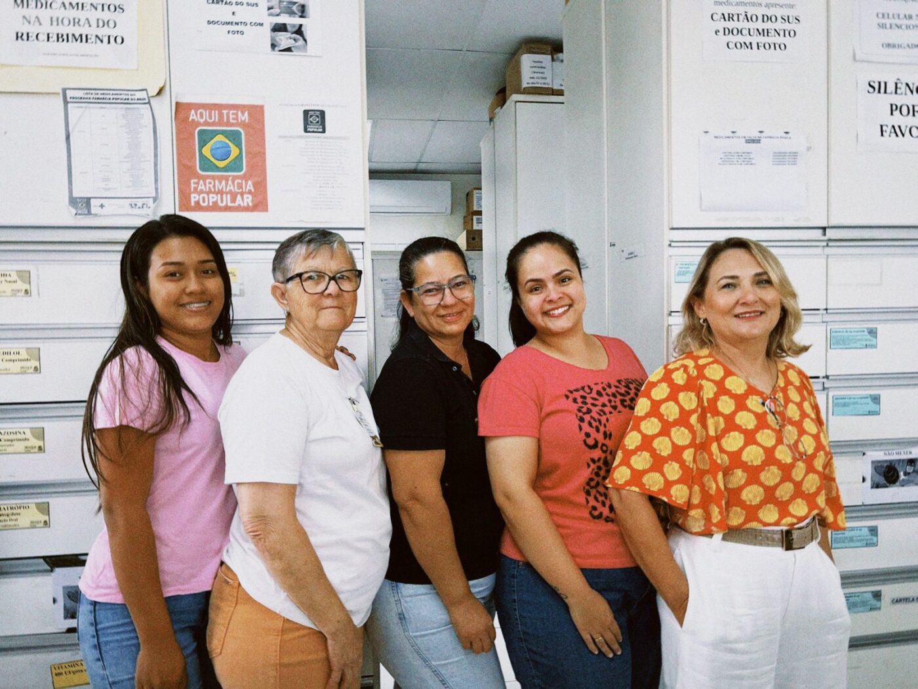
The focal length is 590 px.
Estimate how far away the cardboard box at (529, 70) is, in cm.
330.1
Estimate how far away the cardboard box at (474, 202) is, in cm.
526.6
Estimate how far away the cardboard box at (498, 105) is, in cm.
370.7
